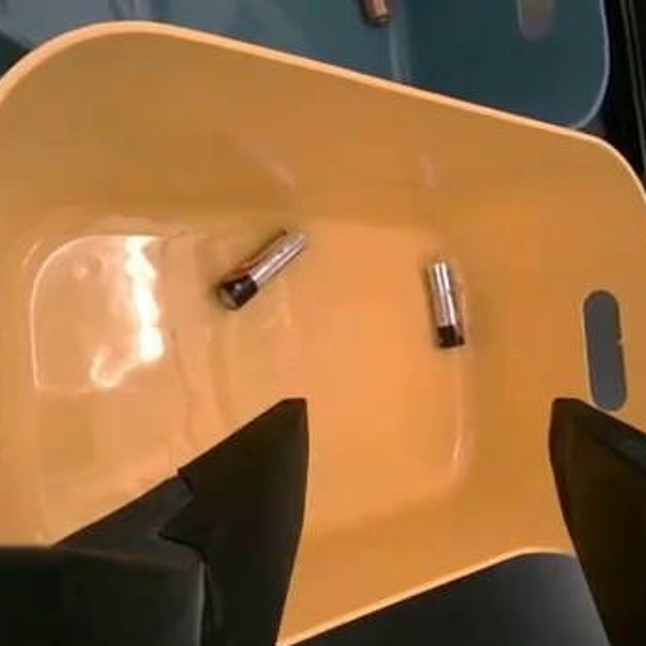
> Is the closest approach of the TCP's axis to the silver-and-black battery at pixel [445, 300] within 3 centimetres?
nope
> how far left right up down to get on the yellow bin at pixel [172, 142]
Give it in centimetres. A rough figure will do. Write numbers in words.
left seven centimetres / up four centimetres
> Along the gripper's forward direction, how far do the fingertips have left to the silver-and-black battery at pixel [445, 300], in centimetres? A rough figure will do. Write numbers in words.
twenty-three centimetres
